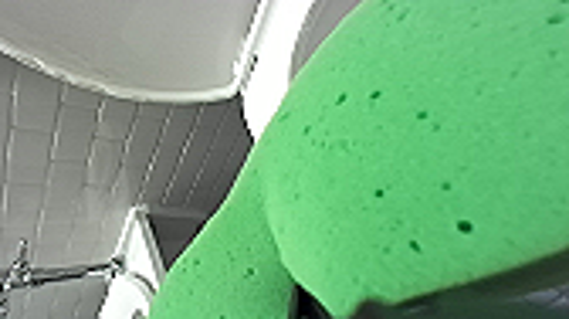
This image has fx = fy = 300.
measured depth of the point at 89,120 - 706 mm.
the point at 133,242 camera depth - 901 mm.
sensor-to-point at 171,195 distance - 973 mm.
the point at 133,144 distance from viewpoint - 797 mm.
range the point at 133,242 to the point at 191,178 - 258 mm.
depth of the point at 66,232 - 857 mm.
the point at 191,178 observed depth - 970 mm.
